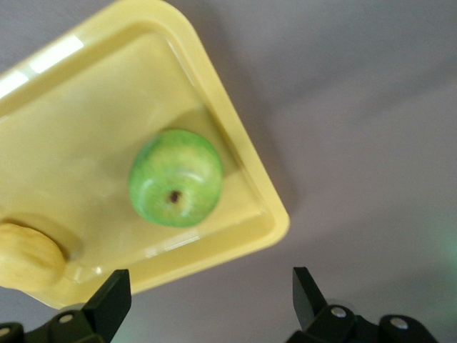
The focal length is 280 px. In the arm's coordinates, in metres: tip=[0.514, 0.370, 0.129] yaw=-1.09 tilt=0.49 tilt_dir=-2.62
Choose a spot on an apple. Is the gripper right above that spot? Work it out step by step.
Apple: pixel (177, 178)
Going straight down, the gripper lands at: (213, 199)
Error right in the picture ≈ -0.025 m
Error up in the picture ≈ 0.023 m
Picture right, in the arm's axes = (cos(yaw), sin(yaw)) = (cos(-1.09), sin(-1.09)) = (0.462, -0.887)
Picture up, in the arm's axes = (-sin(yaw), cos(yaw)) = (0.887, 0.462)
Move = error right × picture right + error up × picture up = -0.025 × (0.462, -0.887) + 0.023 × (0.887, 0.462) = (0.009, 0.033) m
Goal = tip + move = (0.514, 0.370) + (0.009, 0.033) = (0.523, 0.403) m
Distance to move = √(0.009² + 0.033²) = 0.034 m
Lined up (within 0.02 m)? 0.034 ≥ 0.02, so no
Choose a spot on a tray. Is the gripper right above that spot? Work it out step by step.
Tray: pixel (236, 128)
Going straight down, the gripper lands at: (213, 199)
Error right in the picture ≈ 0.020 m
Error up in the picture ≈ 0.043 m
Picture right, in the arm's axes = (cos(yaw), sin(yaw)) = (cos(-1.09), sin(-1.09)) = (0.462, -0.887)
Picture up, in the arm's axes = (-sin(yaw), cos(yaw)) = (0.887, 0.462)
Move = error right × picture right + error up × picture up = 0.020 × (0.462, -0.887) + 0.043 × (0.887, 0.462) = (0.047, 0.002) m
Goal = tip + move = (0.514, 0.370) + (0.047, 0.002) = (0.561, 0.372) m
Distance to move = √(0.047² + 0.002²) = 0.047 m
Lined up (within 0.02 m)? 0.047 ≥ 0.02, so no
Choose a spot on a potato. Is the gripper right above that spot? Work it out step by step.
Potato: pixel (24, 257)
Going straight down, the gripper lands at: (213, 199)
Error right in the picture ≈ -0.198 m
Error up in the picture ≈ -0.088 m
Picture right, in the arm's axes = (cos(yaw), sin(yaw)) = (cos(-1.09), sin(-1.09)) = (0.462, -0.887)
Picture up, in the arm's axes = (-sin(yaw), cos(yaw)) = (0.887, 0.462)
Move = error right × picture right + error up × picture up = -0.198 × (0.462, -0.887) + (-0.088) × (0.887, 0.462) = (-0.170, 0.135) m
Goal = tip + move = (0.514, 0.370) + (-0.170, 0.135) = (0.344, 0.505) m
Distance to move = √((-0.170)² + 0.135²) = 0.217 m
Lined up (within 0.02 m)? 0.217 ≥ 0.02, so no
